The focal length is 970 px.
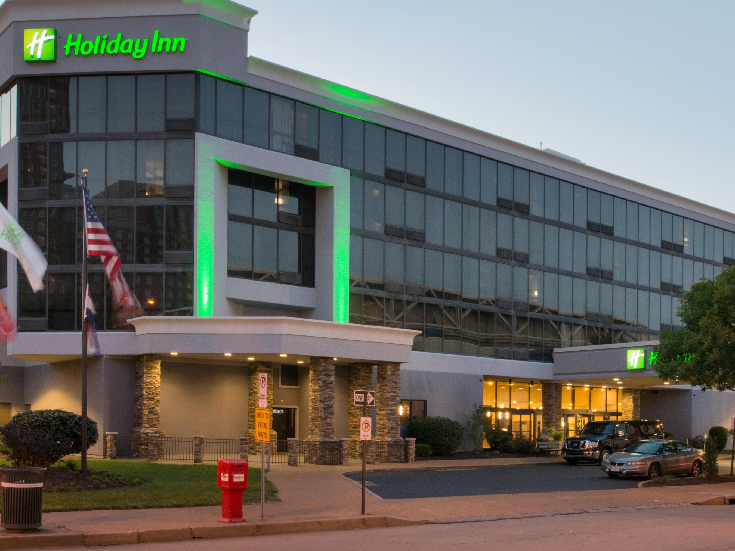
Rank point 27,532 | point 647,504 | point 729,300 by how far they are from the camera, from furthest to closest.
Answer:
1. point 729,300
2. point 647,504
3. point 27,532

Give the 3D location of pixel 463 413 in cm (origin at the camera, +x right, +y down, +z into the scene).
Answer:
(490, 699, 4972)

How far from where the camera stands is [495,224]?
52.8 metres

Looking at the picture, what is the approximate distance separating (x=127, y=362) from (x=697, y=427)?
36765 mm

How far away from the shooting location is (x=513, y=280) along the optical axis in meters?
53.7

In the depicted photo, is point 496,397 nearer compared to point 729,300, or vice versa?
point 729,300

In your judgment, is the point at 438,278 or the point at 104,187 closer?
the point at 104,187

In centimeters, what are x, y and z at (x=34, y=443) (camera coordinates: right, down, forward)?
(-805, 406, 2336)

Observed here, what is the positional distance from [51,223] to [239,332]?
9978 millimetres

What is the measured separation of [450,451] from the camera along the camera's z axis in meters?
45.2

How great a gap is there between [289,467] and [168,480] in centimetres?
919

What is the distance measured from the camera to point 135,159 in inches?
1548

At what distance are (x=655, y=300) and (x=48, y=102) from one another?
40.6 m

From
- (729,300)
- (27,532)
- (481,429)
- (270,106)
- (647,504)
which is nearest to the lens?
(27,532)

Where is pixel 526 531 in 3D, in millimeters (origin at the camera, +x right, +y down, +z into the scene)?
(3028, 4883, 18755)

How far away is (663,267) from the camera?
6394cm

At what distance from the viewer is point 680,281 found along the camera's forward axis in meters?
65.2

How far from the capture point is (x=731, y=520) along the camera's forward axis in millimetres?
21492

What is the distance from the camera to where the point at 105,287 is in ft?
129

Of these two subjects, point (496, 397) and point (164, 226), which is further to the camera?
point (496, 397)

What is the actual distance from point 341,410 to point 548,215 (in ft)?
64.4

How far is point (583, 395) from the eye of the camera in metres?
58.1

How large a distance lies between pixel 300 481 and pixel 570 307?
105ft
